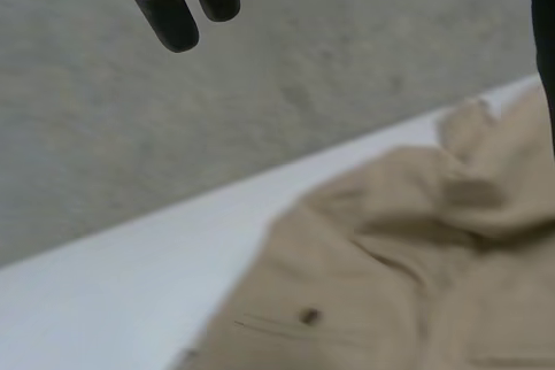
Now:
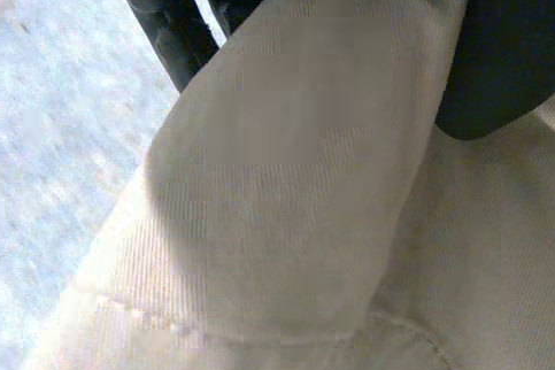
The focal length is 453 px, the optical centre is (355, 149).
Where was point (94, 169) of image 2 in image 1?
[56, 78]
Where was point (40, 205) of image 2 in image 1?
[4, 92]
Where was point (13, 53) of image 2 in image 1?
out of view
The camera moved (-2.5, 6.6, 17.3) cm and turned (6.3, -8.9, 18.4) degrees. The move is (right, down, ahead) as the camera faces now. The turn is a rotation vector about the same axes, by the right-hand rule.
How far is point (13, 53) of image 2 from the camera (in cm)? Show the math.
Same point in image 1: out of view, so can't triangulate
Estimated depth ≈ 44.4 cm
